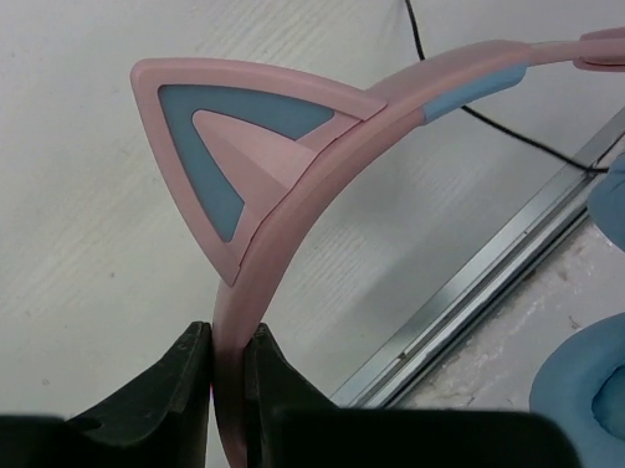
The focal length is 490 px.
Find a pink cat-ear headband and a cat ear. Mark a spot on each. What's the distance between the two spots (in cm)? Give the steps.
Pink cat-ear headband: pixel (259, 143), depth ≈ 10.7 cm
Cat ear: pixel (236, 129), depth ≈ 10.7 cm
Gap in the image plane ≈ 0.6 cm
Depth gap = 10.7 − 10.7 = 0.0 cm
Distance = √(gap in the image plane² + depth gap²) = √(0.6² + 0.0²) = 0.6 cm
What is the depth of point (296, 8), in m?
0.292
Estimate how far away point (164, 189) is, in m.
0.304
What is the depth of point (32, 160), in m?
0.298
